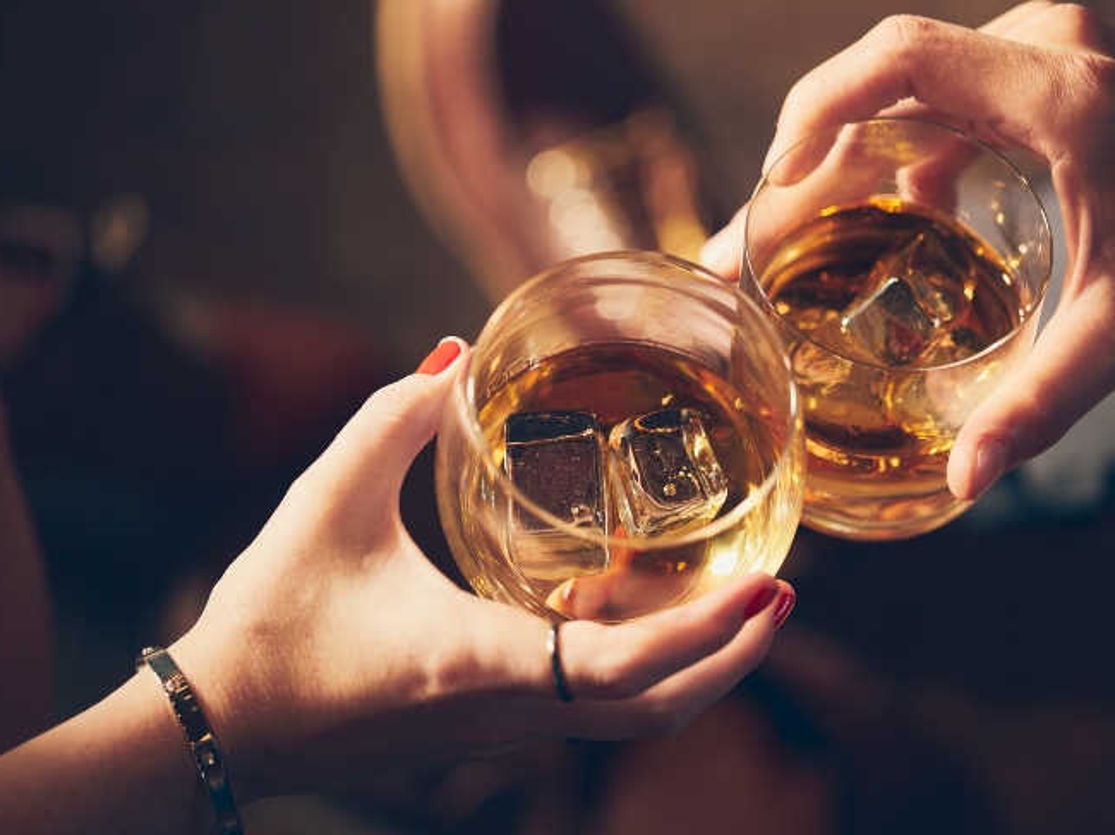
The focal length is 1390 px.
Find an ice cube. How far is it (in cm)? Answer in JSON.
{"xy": [558, 491], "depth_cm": 31.0}
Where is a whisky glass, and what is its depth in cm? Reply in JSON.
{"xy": [892, 307], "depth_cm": 34.2}
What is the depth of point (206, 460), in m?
0.474
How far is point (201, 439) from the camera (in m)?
0.476
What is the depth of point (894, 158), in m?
0.359
